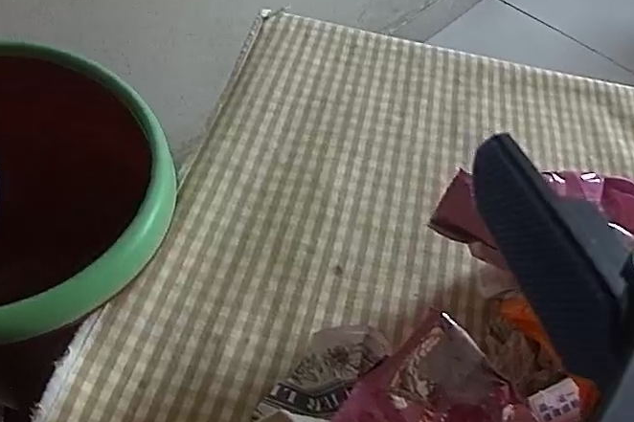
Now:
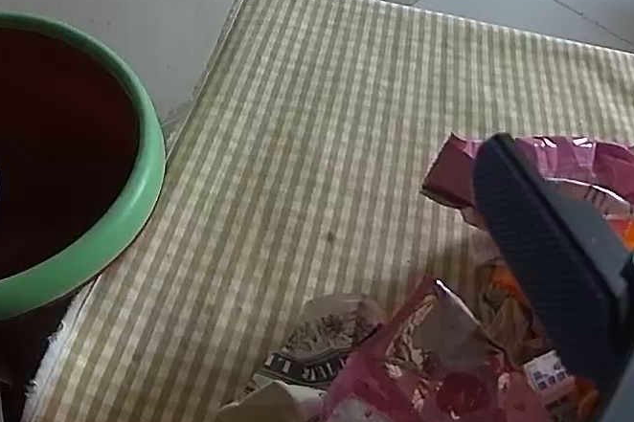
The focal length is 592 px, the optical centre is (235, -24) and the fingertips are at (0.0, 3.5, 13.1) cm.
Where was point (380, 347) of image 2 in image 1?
[385, 378]
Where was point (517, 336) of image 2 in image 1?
[523, 368]
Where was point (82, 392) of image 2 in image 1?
[87, 417]
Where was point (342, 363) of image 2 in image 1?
[347, 393]
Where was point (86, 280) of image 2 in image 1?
[94, 308]
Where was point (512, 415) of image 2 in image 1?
out of view
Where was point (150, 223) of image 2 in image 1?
[160, 252]
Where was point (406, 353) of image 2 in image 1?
[411, 384]
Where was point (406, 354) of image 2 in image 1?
[411, 385]
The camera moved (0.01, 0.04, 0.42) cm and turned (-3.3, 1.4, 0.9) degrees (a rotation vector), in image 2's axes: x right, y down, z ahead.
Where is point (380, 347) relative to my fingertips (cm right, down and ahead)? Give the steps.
Match in image 1: (385, 378)
Lens distortion: too large to triangulate
Estimated depth ≈ 20.2 cm
Right of the camera ≈ 5.9 cm
Down from the camera ≈ 15.2 cm
From the fingertips = (right, down, depth) − fingertips = (5.9, 15.2, 20.2) − (0.0, 3.5, 13.1) = (5.9, 11.7, 7.1) cm
Between the fingers? no
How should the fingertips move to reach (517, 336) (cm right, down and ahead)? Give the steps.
Match in image 1: (523, 368)
Lens distortion: too large to triangulate
Estimated depth ≈ 21.8 cm
Right of the camera ≈ 13.4 cm
Down from the camera ≈ 17.1 cm
From the fingertips = (right, down, depth) − fingertips = (13.4, 17.1, 21.8) − (0.0, 3.5, 13.1) = (13.4, 13.6, 8.7) cm
Between the fingers? no
